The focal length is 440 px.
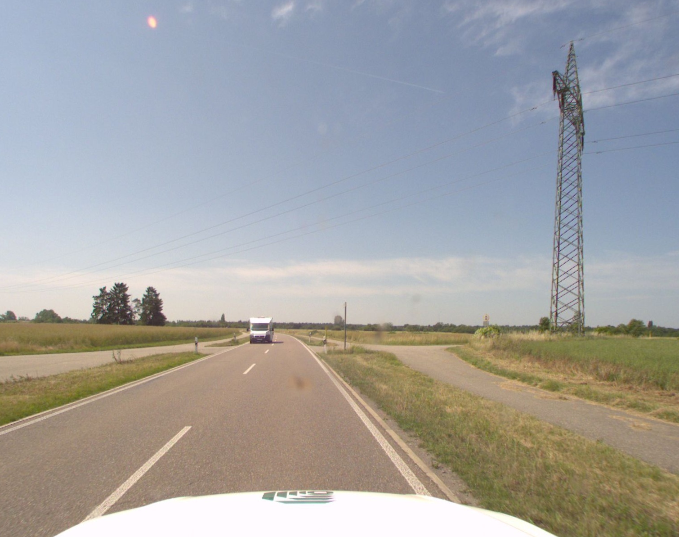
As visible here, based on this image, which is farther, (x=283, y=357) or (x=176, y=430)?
(x=283, y=357)

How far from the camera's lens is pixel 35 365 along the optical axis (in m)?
18.6

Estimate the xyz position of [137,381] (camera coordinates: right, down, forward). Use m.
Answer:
(-6.12, 3.33, 12.29)

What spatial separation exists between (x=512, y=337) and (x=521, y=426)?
2801 centimetres

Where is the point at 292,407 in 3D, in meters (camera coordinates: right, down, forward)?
(-0.92, 2.63, 8.02)

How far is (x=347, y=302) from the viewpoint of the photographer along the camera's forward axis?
24862 mm

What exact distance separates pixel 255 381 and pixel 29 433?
6492 millimetres

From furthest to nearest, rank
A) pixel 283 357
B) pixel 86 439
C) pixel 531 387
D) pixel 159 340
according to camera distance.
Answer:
pixel 159 340 → pixel 283 357 → pixel 531 387 → pixel 86 439

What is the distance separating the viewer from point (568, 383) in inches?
472

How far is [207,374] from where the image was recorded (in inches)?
546

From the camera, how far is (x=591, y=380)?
42.8ft

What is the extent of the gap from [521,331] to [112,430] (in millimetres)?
33971

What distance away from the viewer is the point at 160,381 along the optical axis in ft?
39.2

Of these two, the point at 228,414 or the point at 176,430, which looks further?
the point at 228,414

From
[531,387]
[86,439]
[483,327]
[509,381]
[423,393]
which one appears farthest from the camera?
[483,327]

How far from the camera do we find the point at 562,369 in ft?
52.4

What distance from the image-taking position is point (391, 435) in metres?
5.98

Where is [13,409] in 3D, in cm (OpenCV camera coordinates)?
(-600, 253, 714)

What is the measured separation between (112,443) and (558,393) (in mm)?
10568

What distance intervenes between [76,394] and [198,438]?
5452 mm

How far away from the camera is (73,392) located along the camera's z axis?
373 inches

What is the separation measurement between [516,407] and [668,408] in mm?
2653

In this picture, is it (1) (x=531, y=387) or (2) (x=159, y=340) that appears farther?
(2) (x=159, y=340)
